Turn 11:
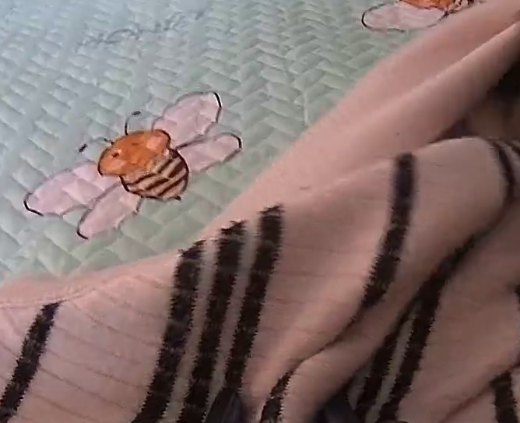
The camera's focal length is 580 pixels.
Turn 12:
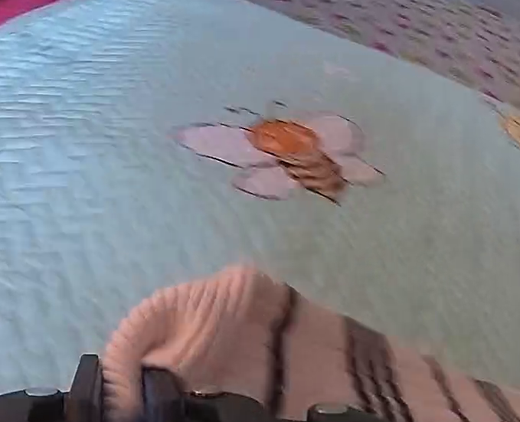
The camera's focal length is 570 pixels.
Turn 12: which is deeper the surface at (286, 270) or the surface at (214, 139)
surface at (214, 139)

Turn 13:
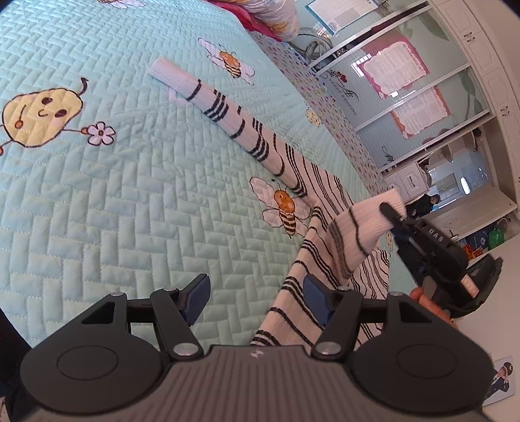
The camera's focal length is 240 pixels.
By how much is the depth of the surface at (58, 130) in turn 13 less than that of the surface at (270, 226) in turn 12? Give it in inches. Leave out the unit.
8.3

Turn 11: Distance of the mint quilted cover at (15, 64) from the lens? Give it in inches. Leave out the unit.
19.3

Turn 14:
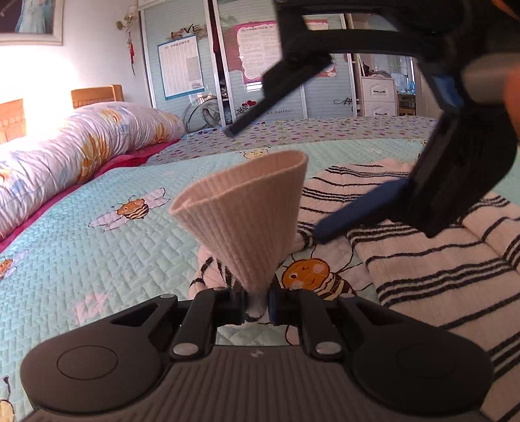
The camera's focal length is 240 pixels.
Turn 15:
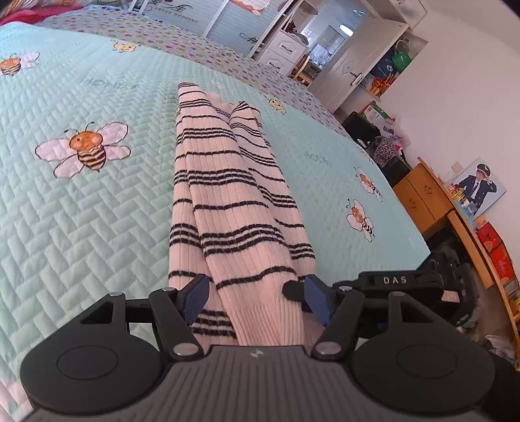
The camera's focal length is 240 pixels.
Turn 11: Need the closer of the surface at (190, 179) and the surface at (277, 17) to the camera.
surface at (190, 179)

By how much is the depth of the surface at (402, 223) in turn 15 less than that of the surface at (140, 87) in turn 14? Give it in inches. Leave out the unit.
42.3

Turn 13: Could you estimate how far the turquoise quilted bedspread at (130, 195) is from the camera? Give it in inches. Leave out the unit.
7.7

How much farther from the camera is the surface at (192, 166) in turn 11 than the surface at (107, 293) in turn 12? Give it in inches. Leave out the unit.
1.9

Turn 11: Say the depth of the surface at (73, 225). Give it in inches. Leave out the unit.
12.0

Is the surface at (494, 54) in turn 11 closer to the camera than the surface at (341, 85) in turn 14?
Yes.

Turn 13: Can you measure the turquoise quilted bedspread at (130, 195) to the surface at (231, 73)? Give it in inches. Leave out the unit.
16.1

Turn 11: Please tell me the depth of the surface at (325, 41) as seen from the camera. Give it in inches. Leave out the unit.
17.4

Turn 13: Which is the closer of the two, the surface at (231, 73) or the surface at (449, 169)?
surface at (231, 73)

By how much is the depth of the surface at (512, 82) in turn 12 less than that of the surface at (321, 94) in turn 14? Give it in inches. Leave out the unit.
48.2

